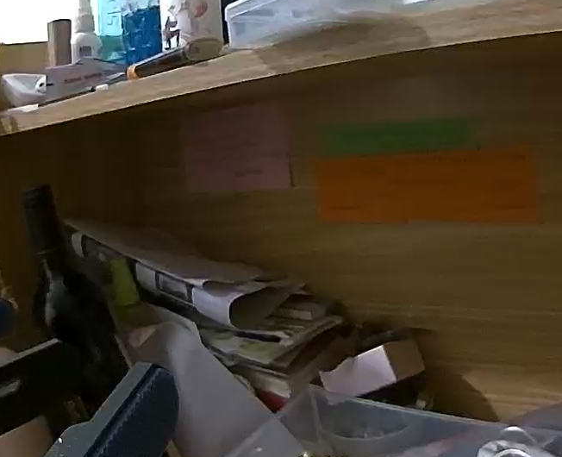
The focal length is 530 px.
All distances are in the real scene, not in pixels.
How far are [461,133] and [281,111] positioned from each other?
0.18m

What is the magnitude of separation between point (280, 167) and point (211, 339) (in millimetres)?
178

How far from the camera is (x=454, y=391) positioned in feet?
1.54

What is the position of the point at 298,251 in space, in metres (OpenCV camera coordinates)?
(0.018, 0.023, 0.536)

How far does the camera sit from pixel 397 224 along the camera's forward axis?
1.517 feet

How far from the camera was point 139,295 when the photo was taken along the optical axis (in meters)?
0.49

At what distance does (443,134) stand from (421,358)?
0.691 ft

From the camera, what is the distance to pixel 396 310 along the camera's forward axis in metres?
0.48

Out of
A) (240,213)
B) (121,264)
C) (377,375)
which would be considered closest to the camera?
(377,375)

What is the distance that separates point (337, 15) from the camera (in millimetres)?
200

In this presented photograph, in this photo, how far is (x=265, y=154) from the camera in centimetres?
52.9

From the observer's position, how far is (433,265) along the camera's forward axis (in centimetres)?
45.1

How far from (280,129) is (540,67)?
0.25m

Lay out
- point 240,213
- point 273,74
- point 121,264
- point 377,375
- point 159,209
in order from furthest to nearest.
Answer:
point 159,209 → point 240,213 → point 121,264 → point 377,375 → point 273,74

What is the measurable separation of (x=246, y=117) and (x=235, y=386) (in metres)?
0.26

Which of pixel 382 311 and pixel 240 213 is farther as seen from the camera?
pixel 240 213

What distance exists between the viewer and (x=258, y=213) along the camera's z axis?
555 mm

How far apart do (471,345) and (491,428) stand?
12.0cm

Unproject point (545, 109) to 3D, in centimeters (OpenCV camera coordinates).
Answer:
(19.7, -9.1, 35.9)

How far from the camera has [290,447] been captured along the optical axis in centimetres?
39.7

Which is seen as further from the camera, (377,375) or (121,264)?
(121,264)

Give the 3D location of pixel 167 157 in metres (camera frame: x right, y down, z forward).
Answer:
(-0.135, -0.082, 0.614)
